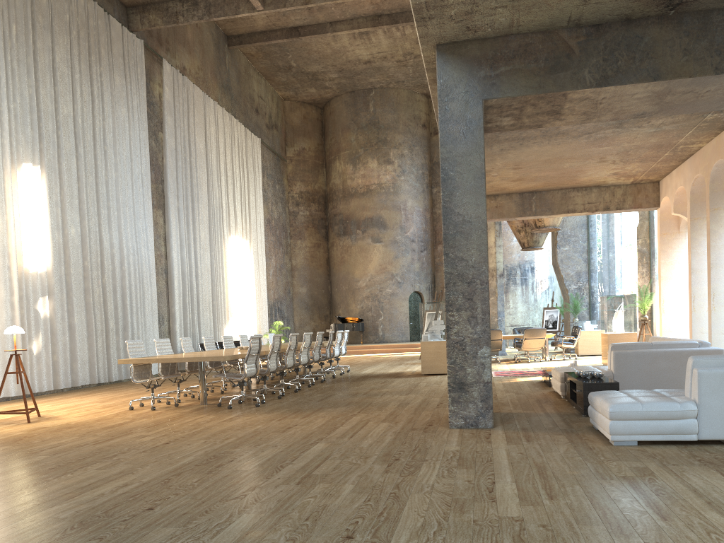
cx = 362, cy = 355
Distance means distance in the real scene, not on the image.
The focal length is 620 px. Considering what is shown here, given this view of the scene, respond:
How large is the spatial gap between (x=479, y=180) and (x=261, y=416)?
386 centimetres

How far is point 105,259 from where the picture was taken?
46.2ft

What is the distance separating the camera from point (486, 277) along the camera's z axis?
6209 millimetres

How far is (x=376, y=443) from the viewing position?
5.70m

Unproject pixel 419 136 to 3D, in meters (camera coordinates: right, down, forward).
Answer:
(2.60, -9.92, 28.08)

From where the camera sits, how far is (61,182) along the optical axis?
12.7 meters

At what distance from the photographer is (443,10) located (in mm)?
5528

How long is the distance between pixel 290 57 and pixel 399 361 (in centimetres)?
1333

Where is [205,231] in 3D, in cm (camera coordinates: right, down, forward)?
(-488, -386, 1935)

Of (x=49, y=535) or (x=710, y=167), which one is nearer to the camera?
(x=49, y=535)

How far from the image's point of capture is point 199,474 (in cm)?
473

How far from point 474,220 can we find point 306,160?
2421cm

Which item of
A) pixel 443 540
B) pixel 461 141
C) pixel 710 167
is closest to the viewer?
pixel 443 540

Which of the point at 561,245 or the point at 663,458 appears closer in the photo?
the point at 663,458

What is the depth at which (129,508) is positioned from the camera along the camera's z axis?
3.89 metres

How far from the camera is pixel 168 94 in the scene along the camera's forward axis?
56.7 feet

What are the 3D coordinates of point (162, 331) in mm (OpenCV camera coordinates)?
(-5411, -660, 16892)

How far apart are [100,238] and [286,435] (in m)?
9.82

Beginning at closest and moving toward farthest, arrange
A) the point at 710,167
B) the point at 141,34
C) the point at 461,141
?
the point at 461,141
the point at 710,167
the point at 141,34

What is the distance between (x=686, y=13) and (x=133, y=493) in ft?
20.7

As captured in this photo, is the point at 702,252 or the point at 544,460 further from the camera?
the point at 702,252

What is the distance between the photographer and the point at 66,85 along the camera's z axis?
12995mm

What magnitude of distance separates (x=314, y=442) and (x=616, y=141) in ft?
24.0
